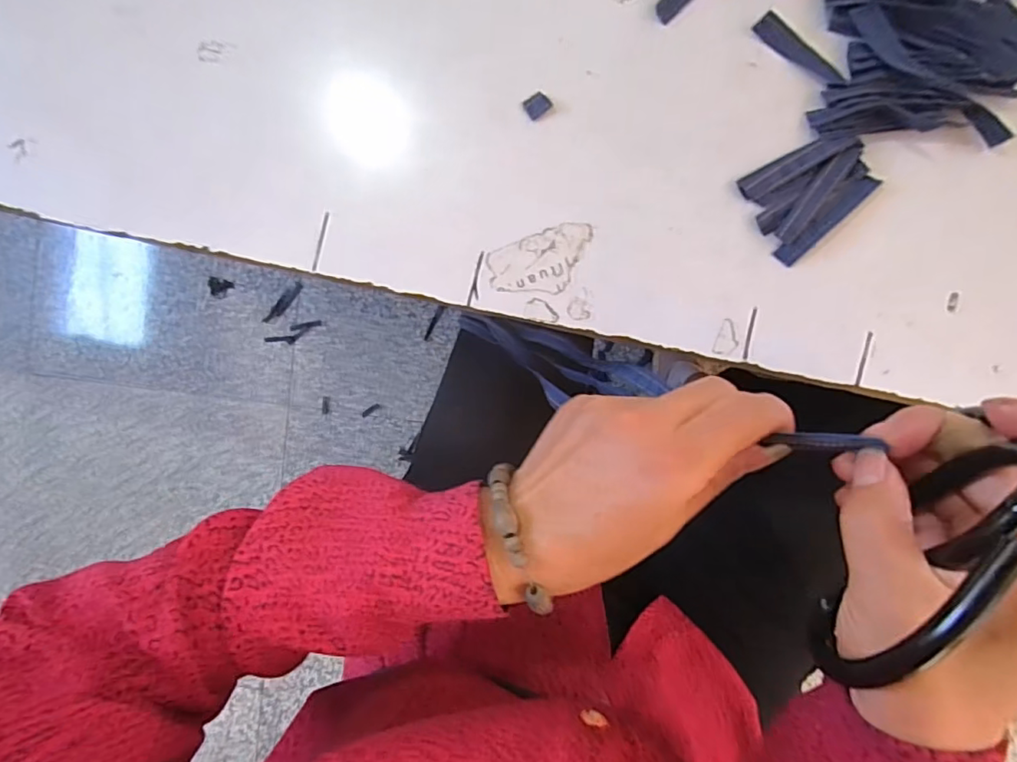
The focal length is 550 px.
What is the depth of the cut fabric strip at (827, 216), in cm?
27.4
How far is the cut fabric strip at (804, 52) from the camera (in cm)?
27.5
